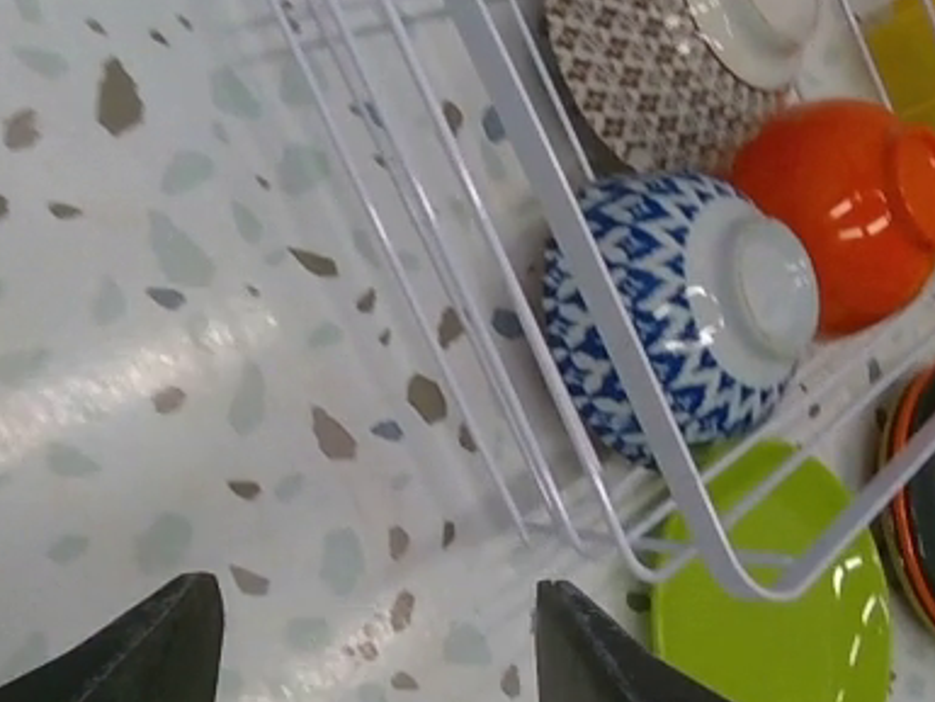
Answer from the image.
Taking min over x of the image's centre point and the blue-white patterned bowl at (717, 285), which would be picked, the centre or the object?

the centre

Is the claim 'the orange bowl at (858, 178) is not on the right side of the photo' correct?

no

